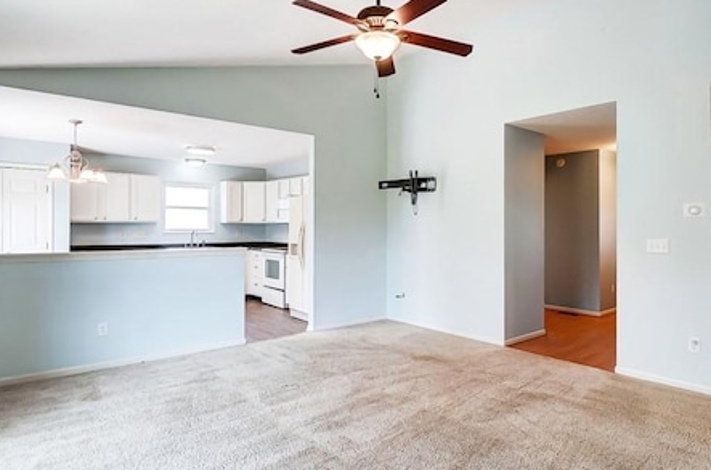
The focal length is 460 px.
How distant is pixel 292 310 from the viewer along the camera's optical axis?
22.7 feet

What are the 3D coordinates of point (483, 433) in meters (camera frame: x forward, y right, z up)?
(2.85, 0.82, -1.26)

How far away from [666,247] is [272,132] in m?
4.31

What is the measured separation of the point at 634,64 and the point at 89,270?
5.17m

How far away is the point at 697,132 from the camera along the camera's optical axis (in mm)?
3410

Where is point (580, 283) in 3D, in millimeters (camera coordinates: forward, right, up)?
(6698, 3425, -732)

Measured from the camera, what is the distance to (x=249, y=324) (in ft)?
20.5

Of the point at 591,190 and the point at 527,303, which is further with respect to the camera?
the point at 591,190

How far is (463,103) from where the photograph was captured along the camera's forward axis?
5.26 m

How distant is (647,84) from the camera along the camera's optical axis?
3.68 meters

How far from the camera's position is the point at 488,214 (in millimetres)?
5008

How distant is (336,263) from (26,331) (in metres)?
3.14

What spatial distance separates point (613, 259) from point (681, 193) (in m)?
3.57

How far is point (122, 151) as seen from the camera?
7338mm

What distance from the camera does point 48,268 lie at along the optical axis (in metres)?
4.18

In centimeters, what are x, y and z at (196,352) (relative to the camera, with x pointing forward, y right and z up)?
(484, -161, -120)

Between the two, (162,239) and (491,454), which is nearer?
(491,454)

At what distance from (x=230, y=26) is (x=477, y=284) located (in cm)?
360

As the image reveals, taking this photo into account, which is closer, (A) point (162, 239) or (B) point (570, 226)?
(B) point (570, 226)

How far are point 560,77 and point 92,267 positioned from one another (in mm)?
4753

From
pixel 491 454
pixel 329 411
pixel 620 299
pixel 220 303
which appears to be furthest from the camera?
pixel 220 303

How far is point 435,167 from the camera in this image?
5619mm

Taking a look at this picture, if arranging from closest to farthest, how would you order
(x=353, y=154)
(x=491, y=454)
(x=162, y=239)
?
(x=491, y=454), (x=353, y=154), (x=162, y=239)
